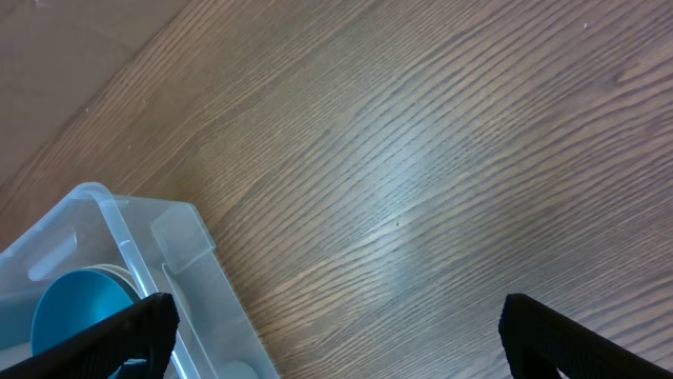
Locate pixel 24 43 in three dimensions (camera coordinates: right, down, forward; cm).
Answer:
(-35.4, -16.6, 38.9)

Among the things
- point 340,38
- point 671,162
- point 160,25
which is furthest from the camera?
point 160,25

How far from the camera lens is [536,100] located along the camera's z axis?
12.78 inches

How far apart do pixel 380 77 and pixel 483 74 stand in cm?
10.4

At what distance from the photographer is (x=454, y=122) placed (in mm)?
346

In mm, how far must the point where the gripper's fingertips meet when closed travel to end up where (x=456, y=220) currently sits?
279

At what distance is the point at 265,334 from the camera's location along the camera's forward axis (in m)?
0.40

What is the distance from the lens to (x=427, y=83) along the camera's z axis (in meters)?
0.35

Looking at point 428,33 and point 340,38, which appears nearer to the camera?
point 428,33

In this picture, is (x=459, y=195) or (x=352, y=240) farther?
(x=352, y=240)

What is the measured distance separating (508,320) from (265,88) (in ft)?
1.24

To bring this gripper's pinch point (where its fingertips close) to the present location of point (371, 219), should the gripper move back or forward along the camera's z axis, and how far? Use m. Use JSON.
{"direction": "forward", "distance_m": 0.275}

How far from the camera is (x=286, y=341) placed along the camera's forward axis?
0.40 metres

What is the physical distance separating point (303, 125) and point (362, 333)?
0.788 ft

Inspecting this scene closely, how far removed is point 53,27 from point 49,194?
0.835ft

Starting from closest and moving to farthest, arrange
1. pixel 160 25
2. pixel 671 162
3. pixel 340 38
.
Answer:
pixel 671 162 < pixel 340 38 < pixel 160 25

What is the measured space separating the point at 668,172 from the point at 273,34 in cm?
41.6

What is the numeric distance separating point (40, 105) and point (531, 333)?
2.014 feet

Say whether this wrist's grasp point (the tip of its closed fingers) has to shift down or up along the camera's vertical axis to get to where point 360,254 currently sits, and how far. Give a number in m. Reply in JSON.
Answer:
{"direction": "down", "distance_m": 0.037}

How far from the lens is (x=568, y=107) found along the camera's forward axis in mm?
317

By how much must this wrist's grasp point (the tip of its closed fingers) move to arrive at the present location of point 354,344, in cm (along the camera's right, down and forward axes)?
(2.4, 13.7, 27.8)

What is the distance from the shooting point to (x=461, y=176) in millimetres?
344

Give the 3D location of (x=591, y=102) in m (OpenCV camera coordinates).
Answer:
(0.238, -0.079, 0.311)

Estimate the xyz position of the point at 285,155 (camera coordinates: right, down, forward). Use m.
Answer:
(-0.056, -0.038, 0.401)

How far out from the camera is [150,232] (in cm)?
36.3

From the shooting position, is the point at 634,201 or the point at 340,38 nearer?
the point at 634,201

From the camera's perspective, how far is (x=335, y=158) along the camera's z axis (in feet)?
1.25
